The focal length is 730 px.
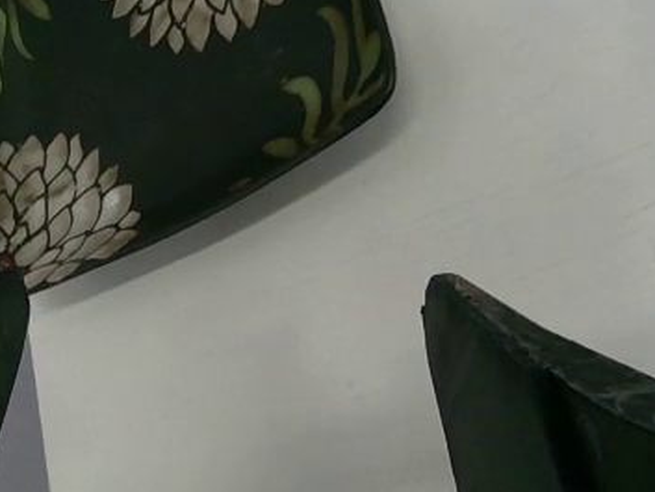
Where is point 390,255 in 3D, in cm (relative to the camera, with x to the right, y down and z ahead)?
(2.0, 0.3, 24.6)

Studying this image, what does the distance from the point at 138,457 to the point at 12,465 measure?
8.5 centimetres

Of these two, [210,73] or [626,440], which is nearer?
[626,440]

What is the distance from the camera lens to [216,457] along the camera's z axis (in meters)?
0.269

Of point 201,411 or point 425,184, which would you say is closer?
point 425,184

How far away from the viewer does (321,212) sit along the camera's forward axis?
0.260 meters

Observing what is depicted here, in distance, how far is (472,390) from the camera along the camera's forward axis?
12.3 cm

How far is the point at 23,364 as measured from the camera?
331mm

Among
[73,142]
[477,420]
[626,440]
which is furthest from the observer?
[73,142]

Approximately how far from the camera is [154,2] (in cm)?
30.0

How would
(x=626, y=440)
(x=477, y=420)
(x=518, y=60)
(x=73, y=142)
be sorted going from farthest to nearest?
1. (x=73, y=142)
2. (x=518, y=60)
3. (x=477, y=420)
4. (x=626, y=440)

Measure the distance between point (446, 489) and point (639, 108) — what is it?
0.125m

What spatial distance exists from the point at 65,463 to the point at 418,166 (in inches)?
7.67

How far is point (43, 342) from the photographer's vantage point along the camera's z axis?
32.0cm

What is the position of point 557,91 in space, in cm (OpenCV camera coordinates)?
(6.9, -4.7, 22.7)

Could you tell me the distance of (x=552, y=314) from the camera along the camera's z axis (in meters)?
0.220

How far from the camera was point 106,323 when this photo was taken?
0.995ft

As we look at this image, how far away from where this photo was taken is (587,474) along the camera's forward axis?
3.22 inches

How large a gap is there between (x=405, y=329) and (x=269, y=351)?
2.05 inches

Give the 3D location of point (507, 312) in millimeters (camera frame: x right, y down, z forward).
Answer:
(28, 10, 120)

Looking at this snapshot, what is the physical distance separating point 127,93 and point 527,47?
0.163m

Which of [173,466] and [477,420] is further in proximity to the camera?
[173,466]

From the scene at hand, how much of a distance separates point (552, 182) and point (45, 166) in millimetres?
211
